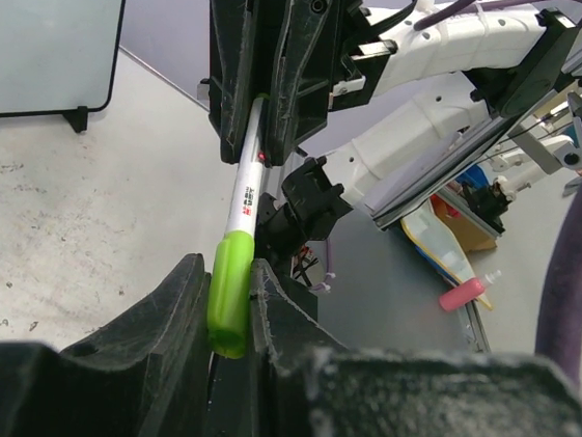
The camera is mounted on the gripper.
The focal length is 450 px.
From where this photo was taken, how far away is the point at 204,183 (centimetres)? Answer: 66.2 cm
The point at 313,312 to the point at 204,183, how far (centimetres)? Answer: 24.6 cm
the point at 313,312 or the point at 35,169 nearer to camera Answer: The point at 35,169
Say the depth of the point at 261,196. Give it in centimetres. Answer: 72.3 cm
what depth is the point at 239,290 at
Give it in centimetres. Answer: 13.0 cm
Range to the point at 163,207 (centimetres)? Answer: 57.3 cm
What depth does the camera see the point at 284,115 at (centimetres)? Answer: 19.0 cm
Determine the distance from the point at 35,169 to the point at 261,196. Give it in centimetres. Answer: 34.5 cm
